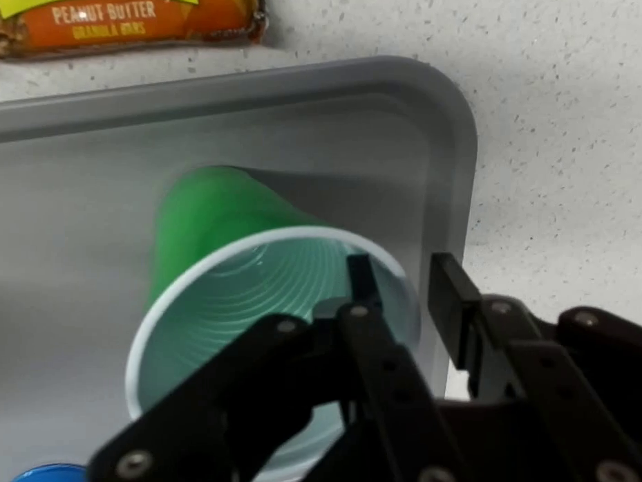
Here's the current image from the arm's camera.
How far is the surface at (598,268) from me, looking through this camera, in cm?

It's 36.4 centimeters away.

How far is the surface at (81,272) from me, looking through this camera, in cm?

It's 25.5 centimeters away.

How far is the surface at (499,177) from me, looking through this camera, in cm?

It's 29.7 centimeters away.

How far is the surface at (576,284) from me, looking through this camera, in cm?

It's 36.7 centimeters away.

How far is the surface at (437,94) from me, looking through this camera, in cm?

It's 24.4 centimeters away.

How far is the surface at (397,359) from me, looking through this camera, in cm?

It's 9.9 centimeters away.

